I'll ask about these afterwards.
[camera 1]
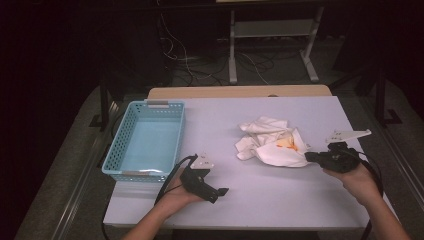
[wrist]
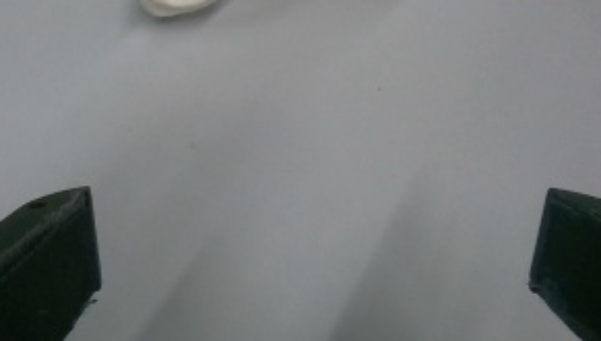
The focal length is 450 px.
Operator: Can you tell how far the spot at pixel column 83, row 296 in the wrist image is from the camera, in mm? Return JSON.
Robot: {"result_mm": 78}
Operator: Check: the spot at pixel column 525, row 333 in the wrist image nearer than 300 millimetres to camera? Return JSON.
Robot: {"result": true}
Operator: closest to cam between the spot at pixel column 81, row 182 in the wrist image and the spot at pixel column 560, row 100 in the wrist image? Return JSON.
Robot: {"result": "spot at pixel column 81, row 182 in the wrist image"}
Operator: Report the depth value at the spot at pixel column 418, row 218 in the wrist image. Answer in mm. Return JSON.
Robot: {"result_mm": 147}
